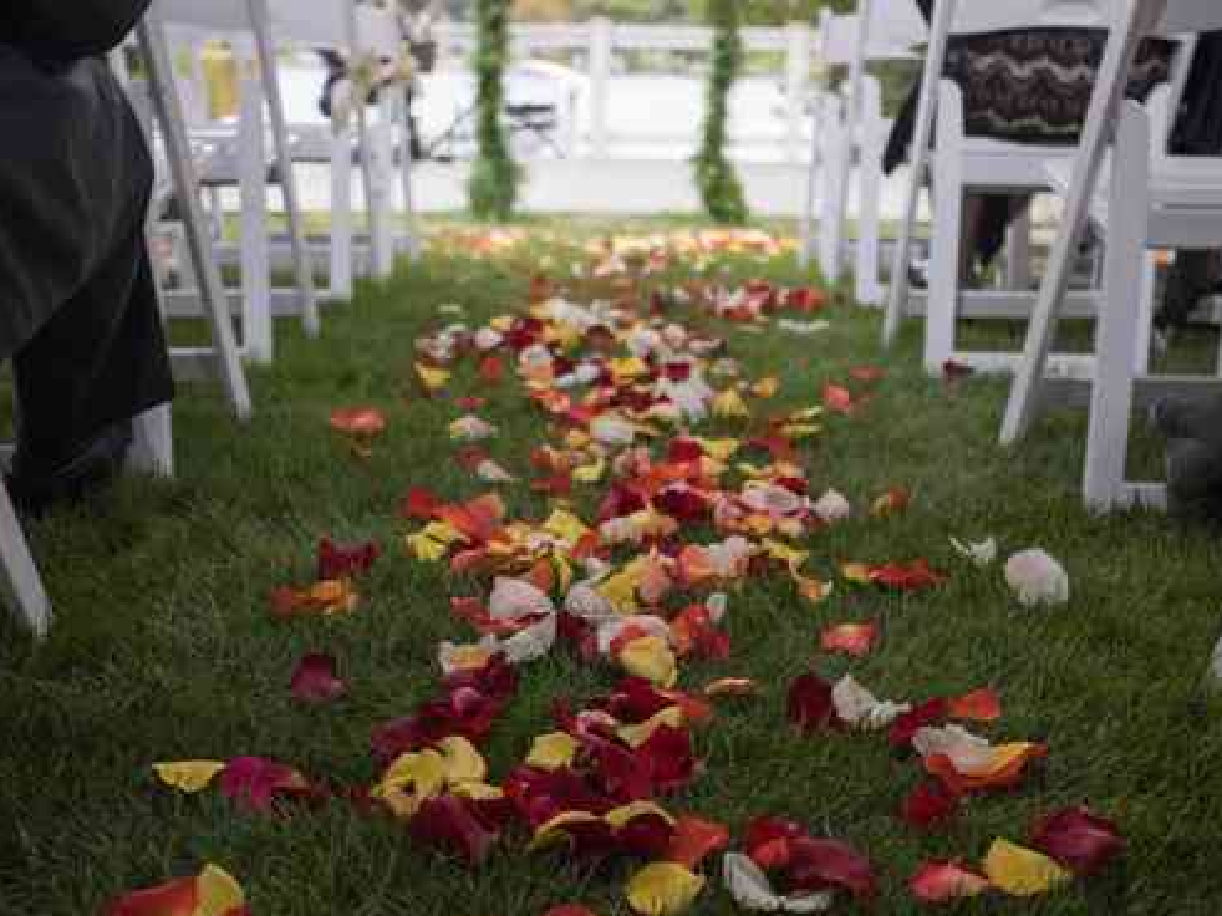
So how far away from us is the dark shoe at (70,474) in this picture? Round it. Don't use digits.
two hundred forty-six centimetres

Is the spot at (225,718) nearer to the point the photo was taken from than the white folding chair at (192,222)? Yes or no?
yes

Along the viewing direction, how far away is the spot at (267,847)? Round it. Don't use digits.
one hundred seventy-one centimetres

